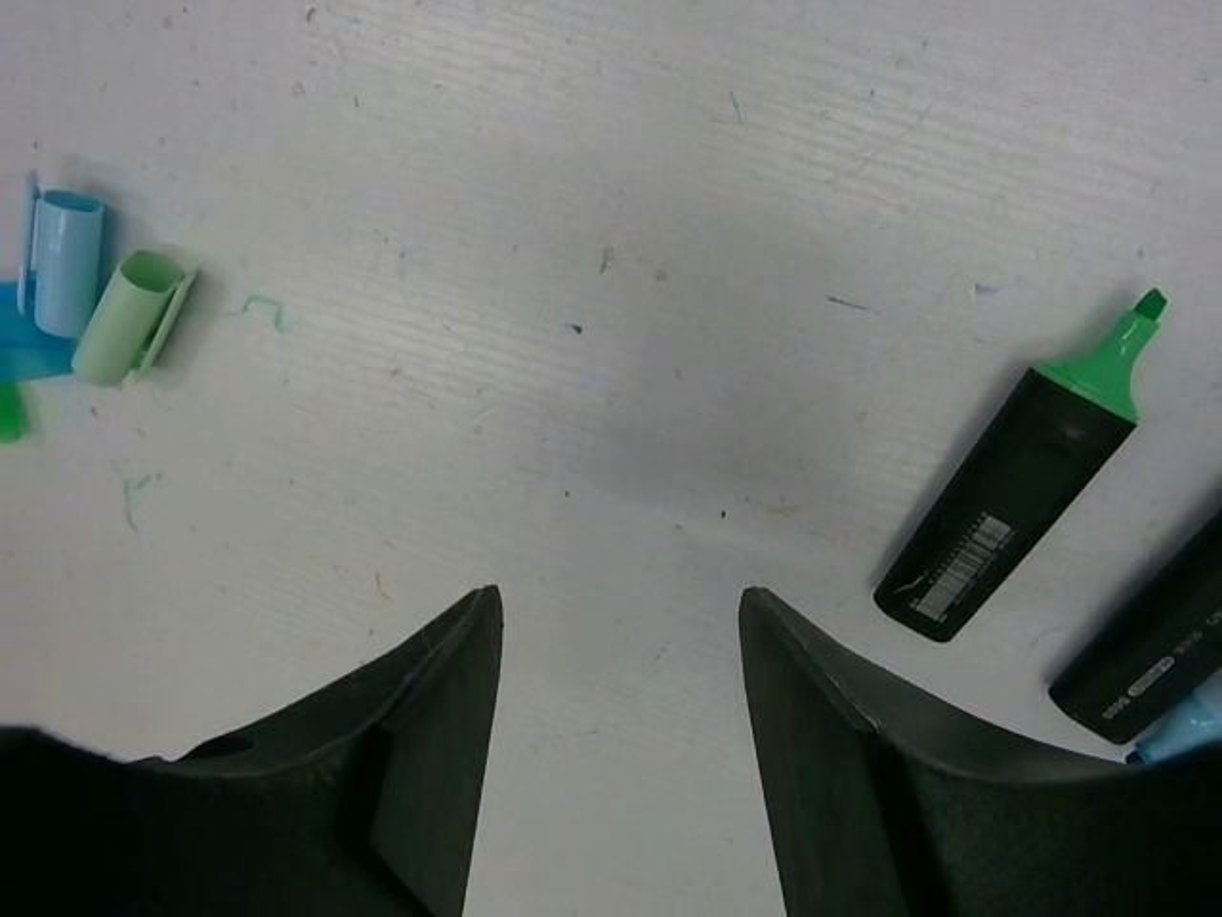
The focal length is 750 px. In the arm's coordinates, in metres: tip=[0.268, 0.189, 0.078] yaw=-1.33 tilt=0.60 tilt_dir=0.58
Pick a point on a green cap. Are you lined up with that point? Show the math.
Green cap: at (1096, 373)
Going straight down, the gripper lands at: (674, 460)
Error right in the picture: about 0.099 m
Error up in the picture: about 0.031 m
Picture right, in the arm's axes = (cos(yaw), sin(yaw)) = (cos(-1.33), sin(-1.33)) = (0.238, -0.971)
Picture up, in the arm's axes = (-sin(yaw), cos(yaw)) = (0.971, 0.238)
Move = error right * picture right + error up * picture up = 0.099 * (0.238, -0.971) + 0.031 * (0.971, 0.238) = (0.054, -0.089) m
Goal = tip + move = (0.268, 0.189) + (0.054, -0.089) = (0.322, 0.100) m
Length of the move = sqrt(0.054^2 + (-0.089)^2) = 0.104 m
Lined up (within 0.02 m)? 0.104 >= 0.02, so no
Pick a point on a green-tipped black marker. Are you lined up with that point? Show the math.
Green-tipped black marker: at (1072, 411)
Going straight down, the gripper lands at: (674, 460)
Error right in the picture: about 0.094 m
Error up in the picture: about 0.023 m
Picture right, in the arm's axes = (cos(yaw), sin(yaw)) = (cos(-1.33), sin(-1.33)) = (0.238, -0.971)
Picture up, in the arm's axes = (-sin(yaw), cos(yaw)) = (0.971, 0.238)
Move = error right * picture right + error up * picture up = 0.094 * (0.238, -0.971) + 0.023 * (0.971, 0.238) = (0.045, -0.086) m
Goal = tip + move = (0.268, 0.189) + (0.045, -0.086) = (0.313, 0.103) m
Length of the move = sqrt(0.045^2 + (-0.086)^2) = 0.097 m
Lined up (within 0.02 m)? 0.097 >= 0.02, so no
